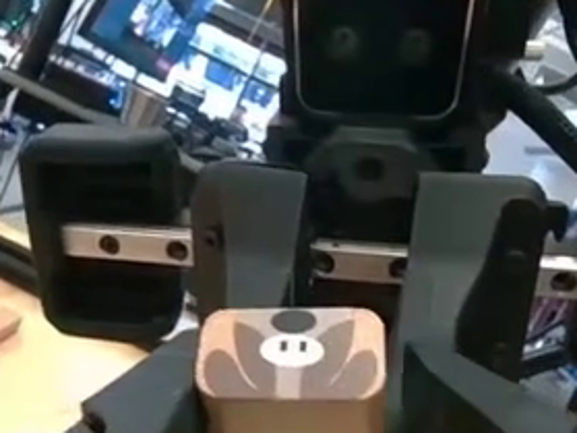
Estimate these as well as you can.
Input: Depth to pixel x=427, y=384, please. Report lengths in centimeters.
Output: Around 9.6 centimeters
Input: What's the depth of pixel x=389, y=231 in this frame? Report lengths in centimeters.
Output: Around 18.4 centimeters
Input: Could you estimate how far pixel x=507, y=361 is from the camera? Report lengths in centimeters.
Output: Around 16.0 centimeters
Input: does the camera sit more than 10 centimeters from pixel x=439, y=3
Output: Yes
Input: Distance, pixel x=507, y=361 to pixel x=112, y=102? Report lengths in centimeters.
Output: Around 125.9 centimeters
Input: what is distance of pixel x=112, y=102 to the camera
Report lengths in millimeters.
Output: Around 1325 millimeters
